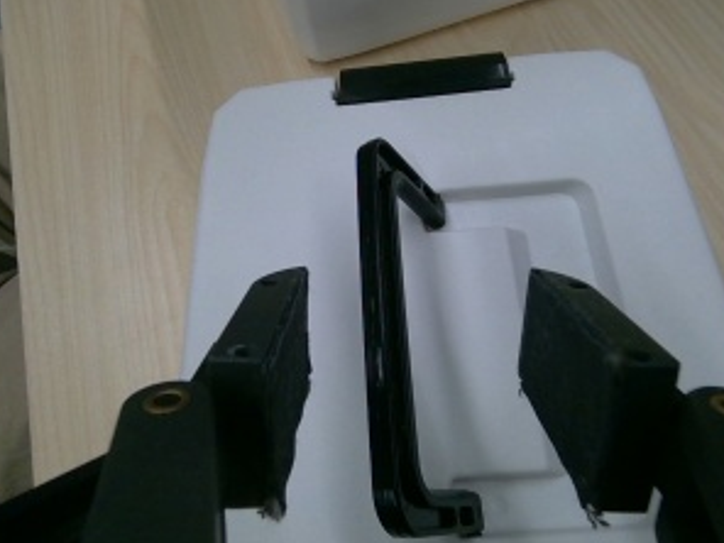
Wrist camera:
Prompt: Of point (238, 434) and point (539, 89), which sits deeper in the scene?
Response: point (539, 89)

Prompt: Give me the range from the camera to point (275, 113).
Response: Somewhere near 21.1 cm.

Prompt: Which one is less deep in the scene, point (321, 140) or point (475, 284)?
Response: The closer one is point (475, 284).

